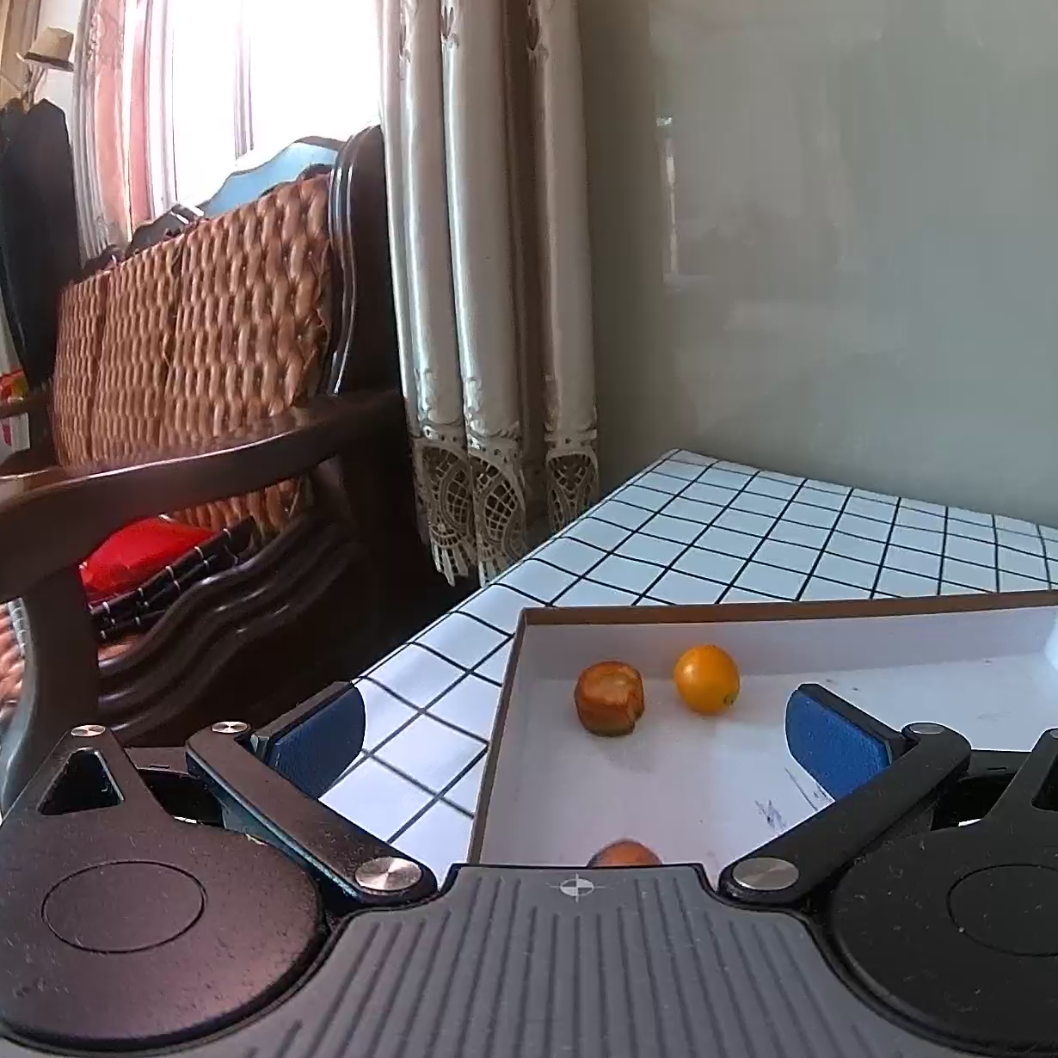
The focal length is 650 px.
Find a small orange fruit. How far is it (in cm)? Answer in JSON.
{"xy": [704, 671], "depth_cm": 29.9}
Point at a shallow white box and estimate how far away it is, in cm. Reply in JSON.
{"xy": [1000, 667], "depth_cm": 31.1}
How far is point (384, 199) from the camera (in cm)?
62.9
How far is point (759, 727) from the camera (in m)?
0.29
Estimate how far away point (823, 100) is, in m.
0.45
